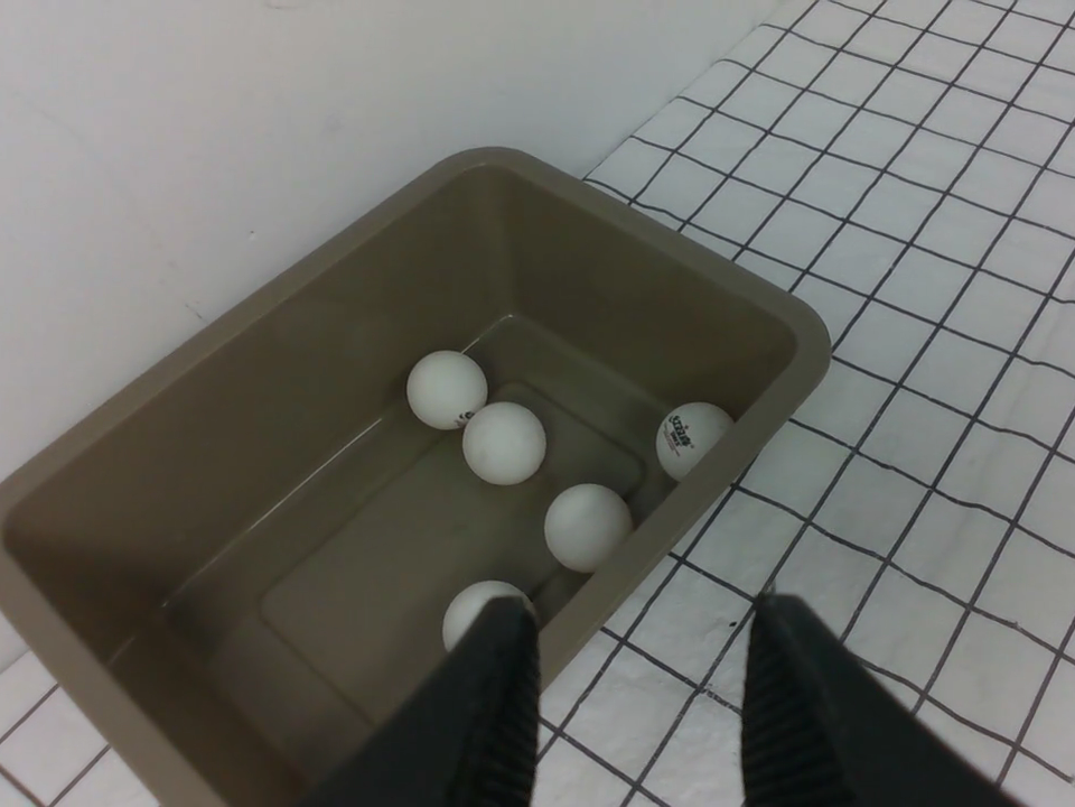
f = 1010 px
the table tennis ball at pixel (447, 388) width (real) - 3.9 cm.
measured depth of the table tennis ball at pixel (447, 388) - 49.8 cm.
